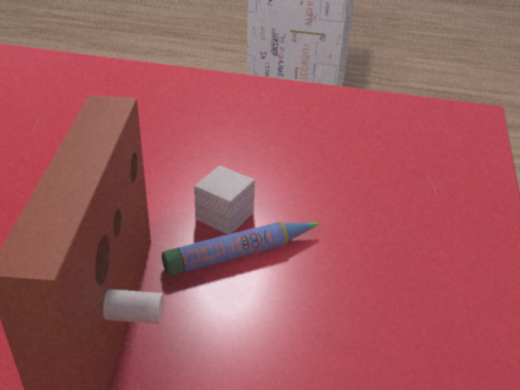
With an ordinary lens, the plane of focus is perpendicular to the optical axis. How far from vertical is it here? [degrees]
around 38 deg
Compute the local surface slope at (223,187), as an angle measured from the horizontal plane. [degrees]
around 0 deg
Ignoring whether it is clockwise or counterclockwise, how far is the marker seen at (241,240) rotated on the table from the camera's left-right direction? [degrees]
around 23 deg
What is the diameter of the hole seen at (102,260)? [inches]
around 1 inch
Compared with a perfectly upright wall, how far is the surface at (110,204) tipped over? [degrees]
around 1 deg
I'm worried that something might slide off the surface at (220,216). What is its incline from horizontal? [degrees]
around 90 deg
